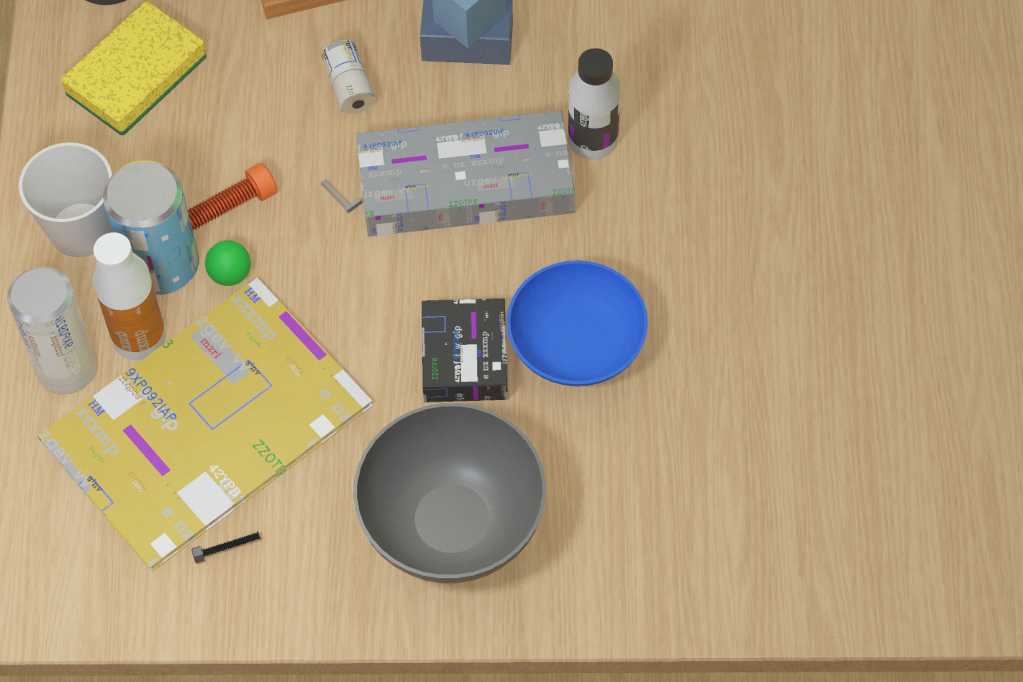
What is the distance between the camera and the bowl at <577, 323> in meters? about 2.12 metres
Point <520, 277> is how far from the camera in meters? about 2.15 metres
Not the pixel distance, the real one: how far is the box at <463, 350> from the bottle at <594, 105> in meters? about 0.24 metres
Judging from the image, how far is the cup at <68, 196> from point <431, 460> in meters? about 0.42 metres
